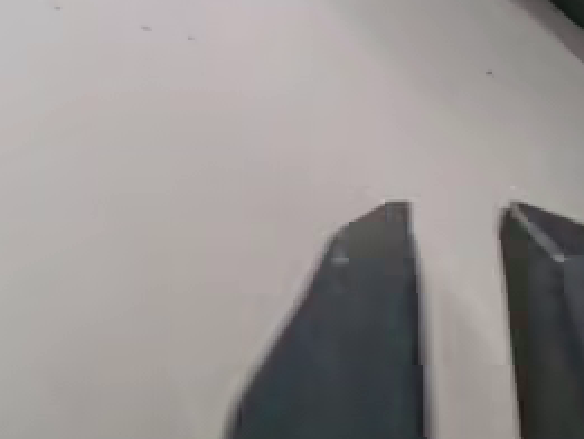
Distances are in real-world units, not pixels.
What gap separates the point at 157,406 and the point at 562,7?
11.4 cm

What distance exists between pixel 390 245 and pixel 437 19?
122 millimetres

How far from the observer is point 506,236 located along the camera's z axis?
97mm

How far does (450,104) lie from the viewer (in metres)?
0.174

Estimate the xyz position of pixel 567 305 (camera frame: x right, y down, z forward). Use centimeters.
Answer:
(2.3, 0.7, 7.3)

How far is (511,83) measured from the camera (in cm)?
17.7

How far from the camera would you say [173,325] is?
0.478 feet

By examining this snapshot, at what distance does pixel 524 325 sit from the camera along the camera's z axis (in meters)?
0.085

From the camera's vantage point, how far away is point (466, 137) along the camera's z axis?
16.7cm

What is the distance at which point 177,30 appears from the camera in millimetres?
195

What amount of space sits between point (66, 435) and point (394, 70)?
0.096 metres

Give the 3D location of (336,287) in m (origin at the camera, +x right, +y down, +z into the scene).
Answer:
(0.004, 0.006, 0.078)

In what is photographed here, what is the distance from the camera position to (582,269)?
0.252 ft

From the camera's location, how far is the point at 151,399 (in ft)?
0.450

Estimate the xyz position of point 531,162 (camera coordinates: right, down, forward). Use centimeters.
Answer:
(4.4, -1.1, 16.2)
